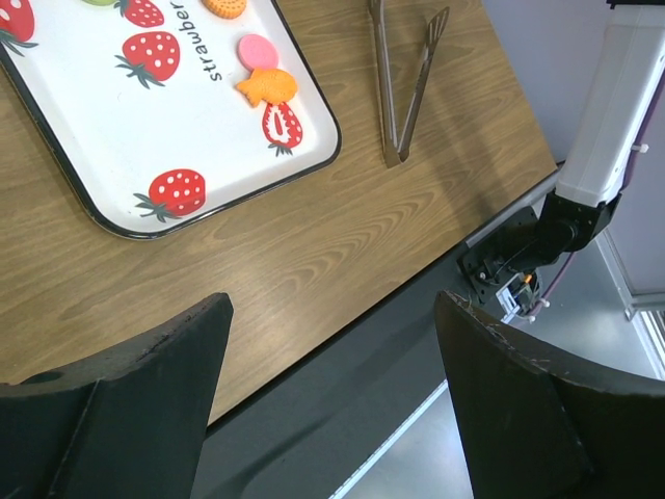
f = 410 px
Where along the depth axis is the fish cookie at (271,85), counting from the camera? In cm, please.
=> 41.6cm, roughly.
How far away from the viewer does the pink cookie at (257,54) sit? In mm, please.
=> The camera is 426mm from the pink cookie at (257,54).
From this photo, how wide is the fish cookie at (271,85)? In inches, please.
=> 1.3in wide.
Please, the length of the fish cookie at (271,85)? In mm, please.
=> Roughly 61mm.
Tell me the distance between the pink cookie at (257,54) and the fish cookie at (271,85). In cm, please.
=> My estimate is 4.3cm.
